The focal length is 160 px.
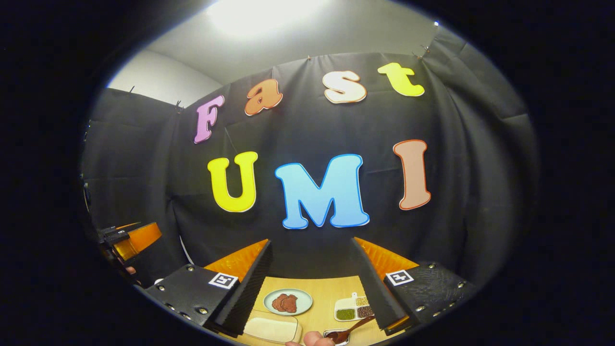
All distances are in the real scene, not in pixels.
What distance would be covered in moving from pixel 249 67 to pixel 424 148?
6.844ft

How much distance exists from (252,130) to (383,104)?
1.984ft

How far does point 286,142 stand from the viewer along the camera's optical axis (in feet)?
2.025

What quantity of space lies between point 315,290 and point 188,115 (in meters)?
1.354

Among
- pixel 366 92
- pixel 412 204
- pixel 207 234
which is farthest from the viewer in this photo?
pixel 207 234

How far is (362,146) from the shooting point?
1.809 ft

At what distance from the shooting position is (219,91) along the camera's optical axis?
719 millimetres

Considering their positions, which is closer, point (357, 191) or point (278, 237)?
point (357, 191)

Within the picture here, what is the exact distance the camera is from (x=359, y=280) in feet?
1.665

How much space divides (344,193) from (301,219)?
8.07 inches

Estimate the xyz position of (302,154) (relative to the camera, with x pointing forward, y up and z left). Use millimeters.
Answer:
(599, 93, 25)

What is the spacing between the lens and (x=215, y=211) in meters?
0.666

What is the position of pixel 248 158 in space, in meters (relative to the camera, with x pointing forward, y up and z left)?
(0.647, 0.088, 0.270)

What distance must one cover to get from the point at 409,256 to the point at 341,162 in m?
0.581

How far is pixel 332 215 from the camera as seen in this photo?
56.1cm

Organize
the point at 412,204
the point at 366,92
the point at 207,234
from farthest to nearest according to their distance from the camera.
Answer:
the point at 207,234 → the point at 366,92 → the point at 412,204

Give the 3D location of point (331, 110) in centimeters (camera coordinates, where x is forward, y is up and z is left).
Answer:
(58.9, 30.9, -9.7)

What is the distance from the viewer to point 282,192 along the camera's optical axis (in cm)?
60.9

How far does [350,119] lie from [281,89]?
38.8 cm

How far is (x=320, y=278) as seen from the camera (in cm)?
56.9

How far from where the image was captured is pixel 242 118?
2.204 feet

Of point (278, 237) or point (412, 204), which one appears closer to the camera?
point (412, 204)
